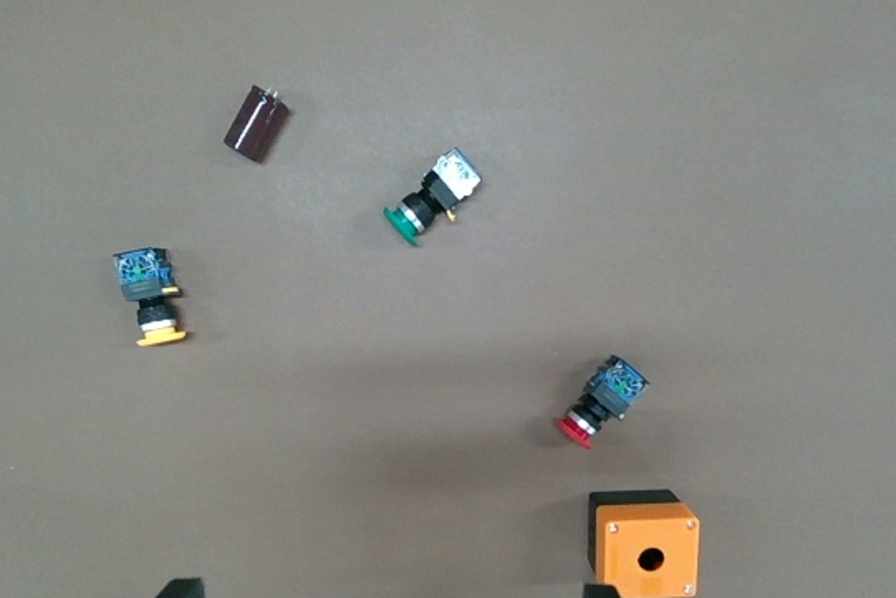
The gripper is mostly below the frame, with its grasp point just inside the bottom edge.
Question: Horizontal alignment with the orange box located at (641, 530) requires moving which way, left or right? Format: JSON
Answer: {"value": "right"}

